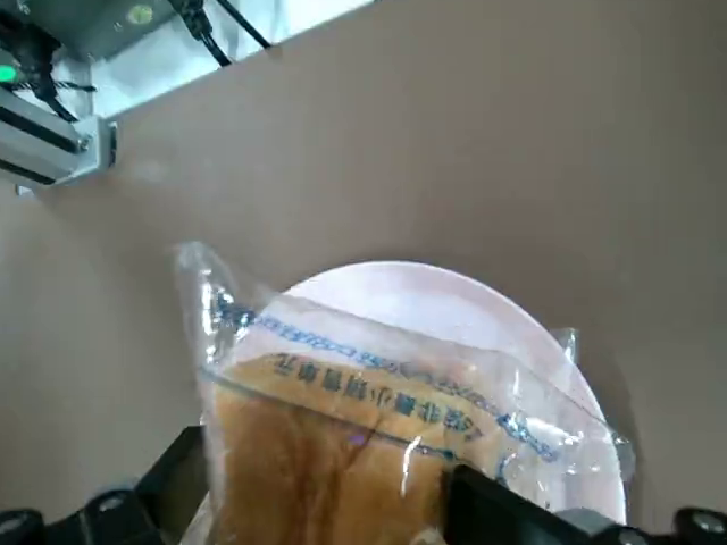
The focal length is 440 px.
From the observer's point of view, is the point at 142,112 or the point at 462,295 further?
the point at 142,112

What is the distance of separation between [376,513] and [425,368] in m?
0.08

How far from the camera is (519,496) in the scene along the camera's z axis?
96 mm

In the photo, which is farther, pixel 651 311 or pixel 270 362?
pixel 651 311

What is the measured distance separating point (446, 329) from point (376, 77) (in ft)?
0.48

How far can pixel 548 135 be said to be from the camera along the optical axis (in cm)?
20.8

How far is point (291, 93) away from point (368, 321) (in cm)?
14.7

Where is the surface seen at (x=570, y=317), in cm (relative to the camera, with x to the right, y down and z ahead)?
(9.0, 1.9, 19.1)

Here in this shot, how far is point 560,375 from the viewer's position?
0.569ft

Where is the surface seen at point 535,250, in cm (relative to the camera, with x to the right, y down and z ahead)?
(7.8, -1.1, 20.0)

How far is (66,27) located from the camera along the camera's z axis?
28.7cm

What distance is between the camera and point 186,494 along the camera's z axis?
122 millimetres

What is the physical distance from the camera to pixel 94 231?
285mm

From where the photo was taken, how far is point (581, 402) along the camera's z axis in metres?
0.17

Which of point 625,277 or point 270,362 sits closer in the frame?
point 270,362

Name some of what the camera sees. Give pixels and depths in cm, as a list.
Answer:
- white plate (456,298): 19.3 cm

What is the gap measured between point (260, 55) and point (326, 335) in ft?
0.61

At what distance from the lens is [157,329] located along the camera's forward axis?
25.5 cm
